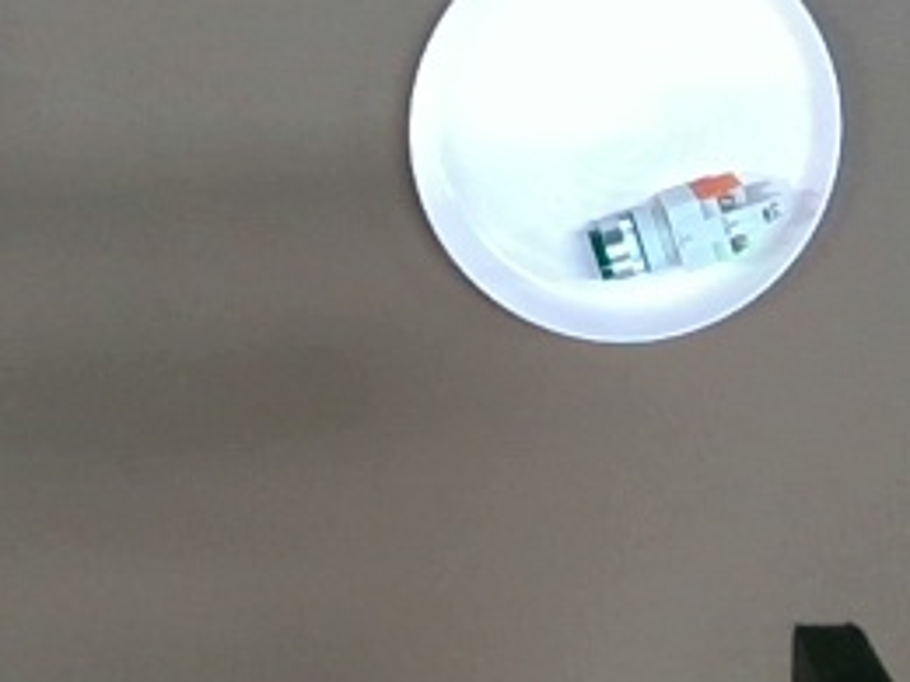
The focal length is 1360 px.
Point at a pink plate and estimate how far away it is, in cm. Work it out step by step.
Pixel: (565, 68)
Endpoints: (411, 129), (841, 129)
Apparent size = 841 - 411 = 430 px
Physical size ≈ 18.7 cm
Distance = focal length * physical size / apparent size = 1360 * 18.7 / 430 = 59.1 cm
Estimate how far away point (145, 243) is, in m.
0.611
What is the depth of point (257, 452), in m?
0.624
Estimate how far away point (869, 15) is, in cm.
59.0
